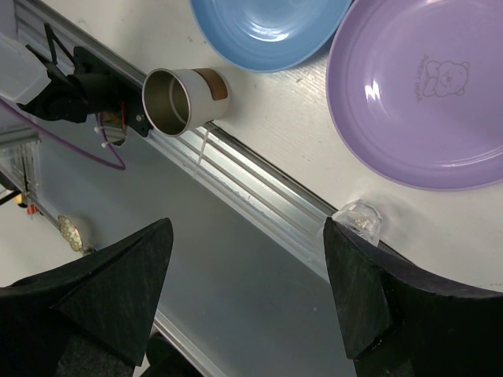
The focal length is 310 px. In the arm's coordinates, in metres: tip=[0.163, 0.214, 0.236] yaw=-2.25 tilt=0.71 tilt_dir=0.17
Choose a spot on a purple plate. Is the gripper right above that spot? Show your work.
Purple plate: pixel (414, 71)
Spot straight below the gripper: (371, 130)
Offset right in the image ≈ 0.029 m
Offset up in the image ≈ 0.058 m
Image right, in the arm's axes = (cos(yaw), sin(yaw)) = (cos(-2.25), sin(-2.25)) = (-0.628, -0.778)
Image up, in the arm's axes = (-sin(yaw), cos(yaw)) = (0.778, -0.628)
Move = offset right × image right + offset up × image up = 0.029 × (-0.628, -0.778) + 0.058 × (0.778, -0.628) = (0.027, -0.059) m
New position = tip + move = (0.163, 0.214) + (0.027, -0.059) = (0.190, 0.155) m
Length of the move = √(0.027² + (-0.059)²) = 0.065 m
Lined up (within 0.02 m)? 0.065 ≥ 0.02, so no
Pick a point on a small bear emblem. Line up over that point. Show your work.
Small bear emblem: pixel (448, 76)
Spot straight below the gripper: (371, 130)
Offset right in the image ≈ 0.058 m
Offset up in the image ≈ 0.054 m
Image right, in the arm's axes = (cos(yaw), sin(yaw)) = (cos(-2.25), sin(-2.25)) = (-0.628, -0.778)
Image up, in the arm's axes = (-sin(yaw), cos(yaw)) = (0.778, -0.628)
Move = offset right × image right + offset up × image up = 0.058 × (-0.628, -0.778) + 0.054 × (0.778, -0.628) = (0.006, -0.079) m
New position = tip + move = (0.163, 0.214) + (0.006, -0.079) = (0.169, 0.135) m
Length of the move = √(0.006² + (-0.079)²) = 0.079 m
Lined up before moving (within 0.02 m)? 0.079 ≥ 0.02, so no
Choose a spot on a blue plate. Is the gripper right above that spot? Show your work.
Blue plate: pixel (262, 35)
Spot straight below the gripper: (371, 130)
Offset right in the image ≈ -0.133 m
Offset up in the image ≈ 0.090 m
Image right, in the arm's axes = (cos(yaw), sin(yaw)) = (cos(-2.25), sin(-2.25)) = (-0.628, -0.778)
Image up, in the arm's axes = (-sin(yaw), cos(yaw)) = (0.778, -0.628)
Move = offset right × image right + offset up × image up = -0.133 × (-0.628, -0.778) + 0.090 × (0.778, -0.628) = (0.154, 0.047) m
New position = tip + move = (0.163, 0.214) + (0.154, 0.047) = (0.317, 0.261) m
Length of the move = √(0.154² + 0.047²) = 0.161 m
Lined up (within 0.02 m)? 0.161 ≥ 0.02, so no
